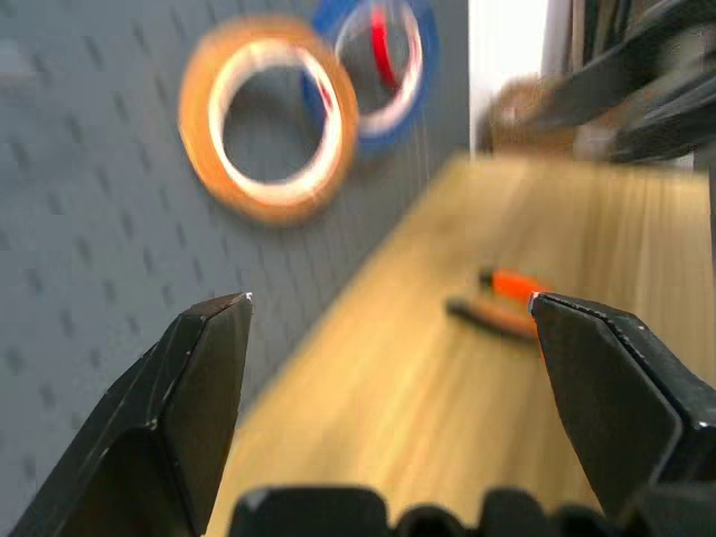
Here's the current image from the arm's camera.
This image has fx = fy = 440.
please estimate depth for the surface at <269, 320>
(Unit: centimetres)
33.8 cm

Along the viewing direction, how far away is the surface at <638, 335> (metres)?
0.075 m

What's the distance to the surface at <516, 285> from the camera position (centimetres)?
38.5 cm

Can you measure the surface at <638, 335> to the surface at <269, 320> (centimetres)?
28.9 cm

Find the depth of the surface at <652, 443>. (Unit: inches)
2.5 in

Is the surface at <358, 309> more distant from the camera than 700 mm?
No

